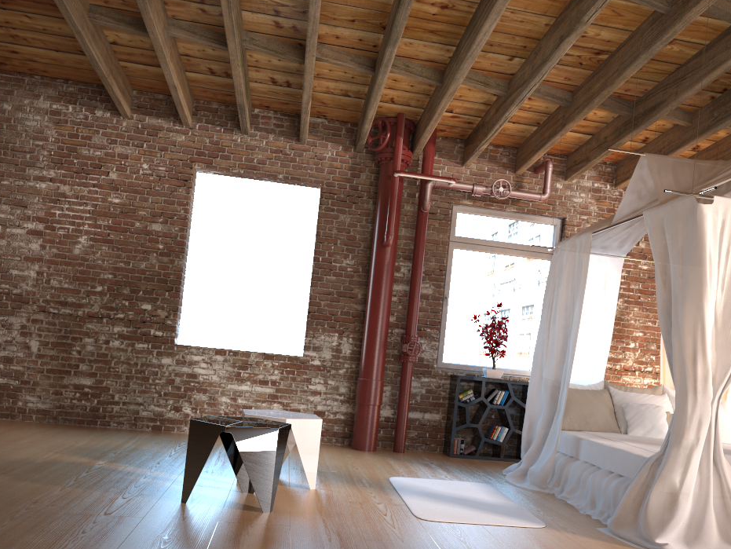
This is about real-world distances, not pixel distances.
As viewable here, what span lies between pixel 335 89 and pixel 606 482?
4272 mm

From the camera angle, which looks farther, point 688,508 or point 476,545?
point 688,508

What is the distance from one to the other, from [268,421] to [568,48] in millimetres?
3287

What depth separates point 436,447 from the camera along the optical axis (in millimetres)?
7222

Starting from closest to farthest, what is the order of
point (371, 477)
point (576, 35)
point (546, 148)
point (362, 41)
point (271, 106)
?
point (576, 35) < point (371, 477) < point (362, 41) < point (546, 148) < point (271, 106)

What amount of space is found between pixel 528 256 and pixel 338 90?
2713 mm

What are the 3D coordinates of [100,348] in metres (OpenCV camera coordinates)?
(-2.62, 0.74, 6.96)

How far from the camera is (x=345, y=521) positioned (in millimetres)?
3854

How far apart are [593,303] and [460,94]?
2.28 m

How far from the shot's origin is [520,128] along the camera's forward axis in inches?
280

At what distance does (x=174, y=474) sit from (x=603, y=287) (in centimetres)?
402

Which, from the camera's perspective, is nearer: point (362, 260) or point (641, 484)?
point (641, 484)

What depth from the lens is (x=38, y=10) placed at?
19.3 feet

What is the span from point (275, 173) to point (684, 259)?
4.40 metres

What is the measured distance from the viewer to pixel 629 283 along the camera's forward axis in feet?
25.1

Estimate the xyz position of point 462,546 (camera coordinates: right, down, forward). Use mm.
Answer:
(520, 1436, 3536)

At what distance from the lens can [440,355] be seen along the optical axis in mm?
7401

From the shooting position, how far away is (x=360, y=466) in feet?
19.3

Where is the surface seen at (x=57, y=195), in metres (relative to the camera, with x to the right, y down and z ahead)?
(-3.02, -0.76, 7.07)

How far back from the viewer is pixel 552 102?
6.21 metres

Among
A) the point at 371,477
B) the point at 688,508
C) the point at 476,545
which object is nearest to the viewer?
the point at 476,545

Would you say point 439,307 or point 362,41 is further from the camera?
point 439,307

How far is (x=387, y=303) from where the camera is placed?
7.03 meters
